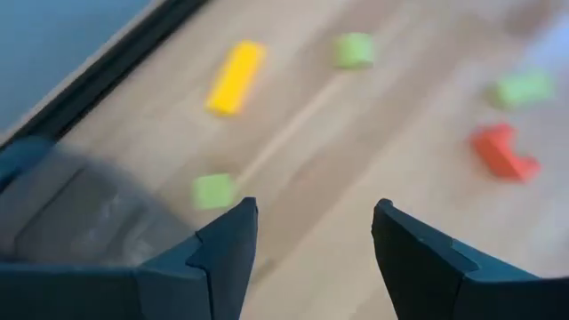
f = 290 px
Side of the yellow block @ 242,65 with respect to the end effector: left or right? left
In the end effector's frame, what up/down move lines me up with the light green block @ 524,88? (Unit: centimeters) 2.3 centimeters up
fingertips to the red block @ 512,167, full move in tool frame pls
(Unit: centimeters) 23.2 centimeters right, then 5.3 centimeters down, then 19.1 centimeters forward
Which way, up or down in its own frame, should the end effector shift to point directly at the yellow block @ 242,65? up
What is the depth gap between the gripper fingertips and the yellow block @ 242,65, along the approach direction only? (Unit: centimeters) 20.7 centimeters
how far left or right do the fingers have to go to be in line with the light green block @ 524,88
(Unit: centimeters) 27.5 centimeters right
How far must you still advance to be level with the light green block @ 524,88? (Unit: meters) 0.257 meters
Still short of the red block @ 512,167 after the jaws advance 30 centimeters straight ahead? nope
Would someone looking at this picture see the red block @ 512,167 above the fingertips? yep
